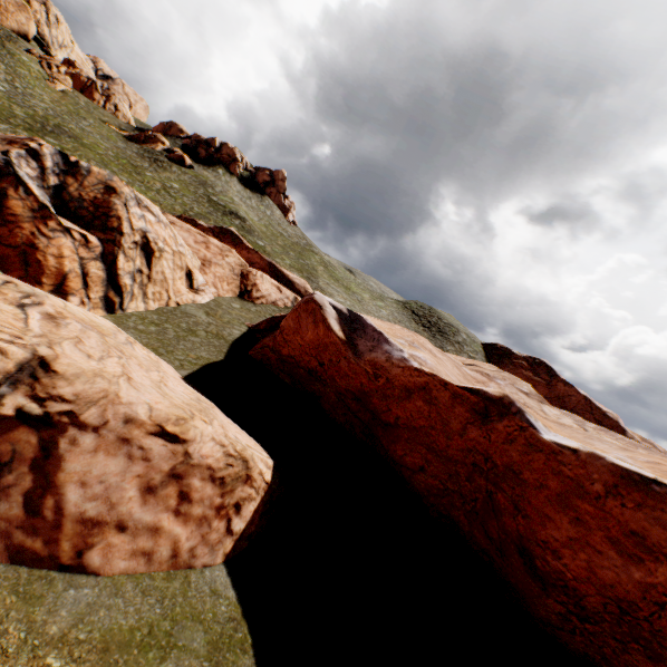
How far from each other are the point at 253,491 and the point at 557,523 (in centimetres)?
1003

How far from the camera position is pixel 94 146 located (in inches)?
1738

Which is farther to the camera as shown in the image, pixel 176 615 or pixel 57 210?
pixel 57 210

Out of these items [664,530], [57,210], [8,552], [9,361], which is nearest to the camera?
[8,552]

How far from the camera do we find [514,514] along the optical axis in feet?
42.7

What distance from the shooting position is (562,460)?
11454mm

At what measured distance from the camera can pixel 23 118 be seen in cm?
3883

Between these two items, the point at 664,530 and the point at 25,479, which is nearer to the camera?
the point at 25,479

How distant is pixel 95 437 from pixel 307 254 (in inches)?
2078

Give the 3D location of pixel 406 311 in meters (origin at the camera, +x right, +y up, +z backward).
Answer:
(12.50, 3.69, -60.62)

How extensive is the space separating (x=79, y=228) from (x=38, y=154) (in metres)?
4.04

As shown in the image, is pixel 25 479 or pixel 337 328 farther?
pixel 337 328

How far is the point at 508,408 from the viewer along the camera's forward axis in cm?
1311

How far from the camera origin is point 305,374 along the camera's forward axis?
19893 millimetres

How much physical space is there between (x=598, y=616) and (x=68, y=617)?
15053 mm

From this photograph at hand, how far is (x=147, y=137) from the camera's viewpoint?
195ft

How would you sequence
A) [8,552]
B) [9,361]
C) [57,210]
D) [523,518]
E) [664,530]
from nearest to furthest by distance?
1. [8,552]
2. [9,361]
3. [664,530]
4. [523,518]
5. [57,210]

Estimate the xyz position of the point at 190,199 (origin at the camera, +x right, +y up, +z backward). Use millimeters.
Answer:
(-19257, 18096, -48536)

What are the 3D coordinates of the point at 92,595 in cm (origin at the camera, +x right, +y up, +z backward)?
(-540, -586, -801)

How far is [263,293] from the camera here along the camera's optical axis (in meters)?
31.4

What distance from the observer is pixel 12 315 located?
406 inches

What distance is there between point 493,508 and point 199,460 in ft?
36.9

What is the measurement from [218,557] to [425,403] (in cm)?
939
